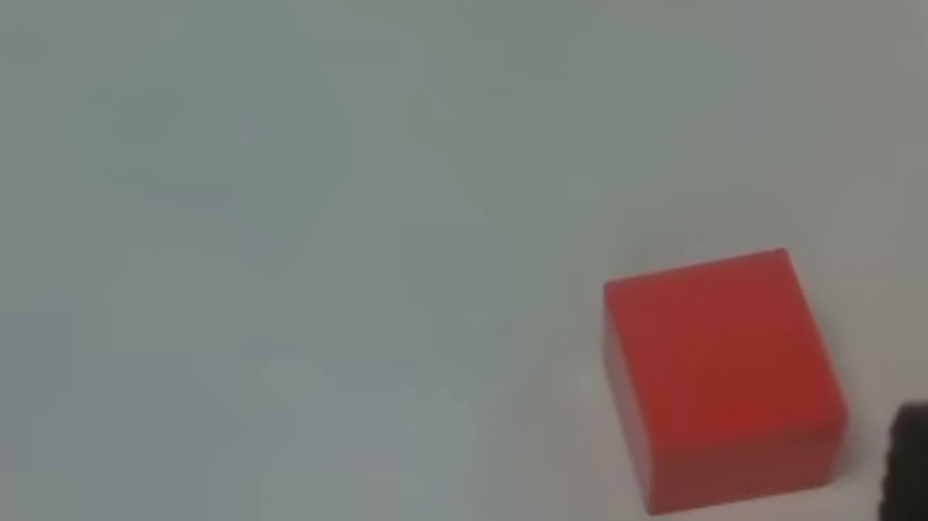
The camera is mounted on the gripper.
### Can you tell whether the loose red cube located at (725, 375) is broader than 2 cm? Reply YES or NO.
YES

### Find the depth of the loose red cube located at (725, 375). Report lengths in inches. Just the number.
12.2

